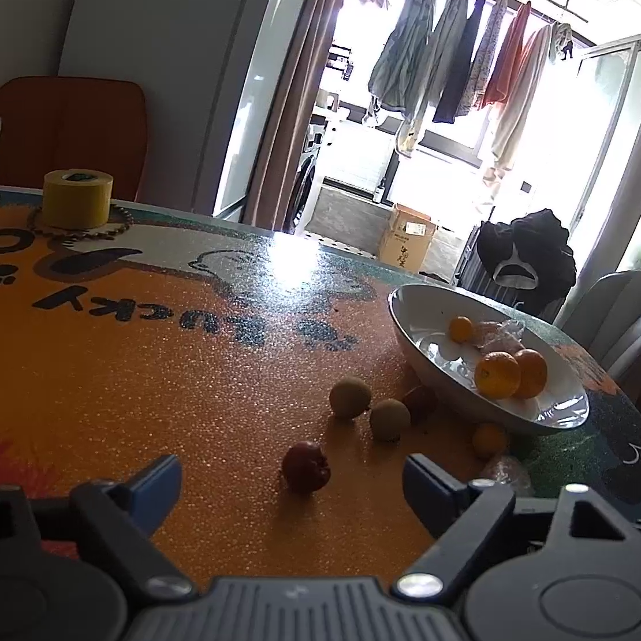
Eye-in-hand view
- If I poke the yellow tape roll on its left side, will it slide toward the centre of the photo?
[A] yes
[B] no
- A
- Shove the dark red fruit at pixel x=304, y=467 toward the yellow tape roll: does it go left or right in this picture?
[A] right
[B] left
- B
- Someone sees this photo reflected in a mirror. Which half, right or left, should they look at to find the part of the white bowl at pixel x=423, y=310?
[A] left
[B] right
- A
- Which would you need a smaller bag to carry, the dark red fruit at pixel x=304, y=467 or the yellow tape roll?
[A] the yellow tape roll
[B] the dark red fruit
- B
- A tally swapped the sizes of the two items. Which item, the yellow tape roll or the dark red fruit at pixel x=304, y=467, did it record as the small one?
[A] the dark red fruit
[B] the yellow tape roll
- B
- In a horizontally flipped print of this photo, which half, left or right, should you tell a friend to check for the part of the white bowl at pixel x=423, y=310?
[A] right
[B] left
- B
